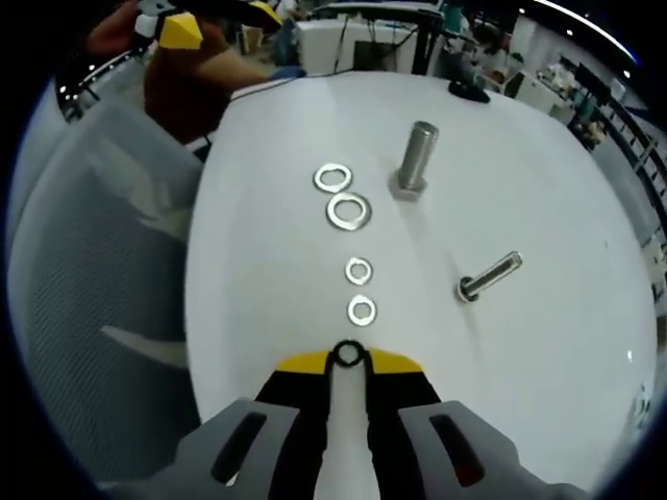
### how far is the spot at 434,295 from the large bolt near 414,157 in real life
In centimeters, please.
roughly 9.9 cm

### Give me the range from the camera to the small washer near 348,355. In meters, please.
roughly 0.125 m

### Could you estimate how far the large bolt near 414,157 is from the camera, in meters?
roughly 0.143 m

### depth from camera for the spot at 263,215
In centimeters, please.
roughly 17.3 cm

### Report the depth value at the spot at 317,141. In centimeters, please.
roughly 21.7 cm

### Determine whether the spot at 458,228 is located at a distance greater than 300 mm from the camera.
no

